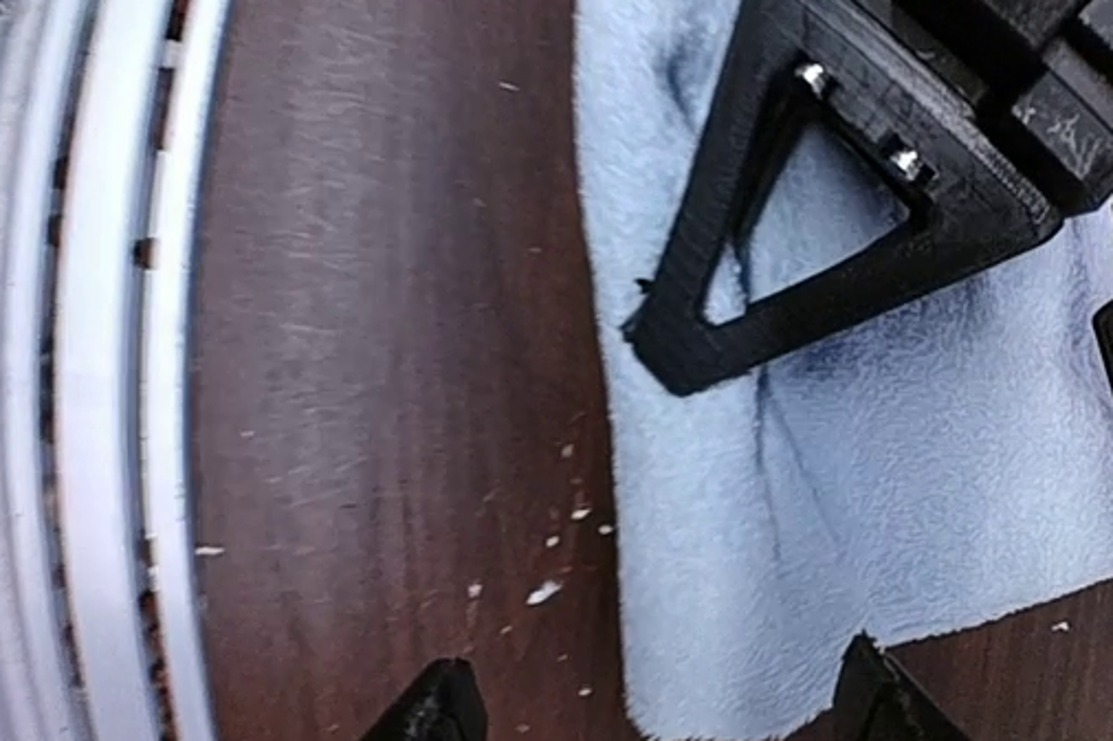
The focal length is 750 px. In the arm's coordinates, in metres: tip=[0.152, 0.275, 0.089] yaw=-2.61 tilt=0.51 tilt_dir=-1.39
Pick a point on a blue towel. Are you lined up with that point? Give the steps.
Blue towel: pixel (929, 436)
Where the gripper would land: (610, 575)
Gap right in the picture ~ 0.079 m
Gap up in the picture ~ 0.024 m
Picture right, in the arm's axes = (cos(yaw), sin(yaw)) = (cos(-2.61), sin(-2.61)) = (-0.862, -0.507)
Picture up, in the arm's axes = (-sin(yaw), cos(yaw)) = (0.507, -0.862)
Move = gap right * picture right + gap up * picture up = 0.079 * (-0.862, -0.507) + 0.024 * (0.507, -0.862) = (-0.056, -0.061) m
New position = tip + move = (0.152, 0.275) + (-0.056, -0.061) = (0.096, 0.214) m
Distance to move = sqrt((-0.056)**2 + (-0.061)**2) = 0.083 m
Lined up (within 0.02 m)? 0.083 >= 0.02, so no
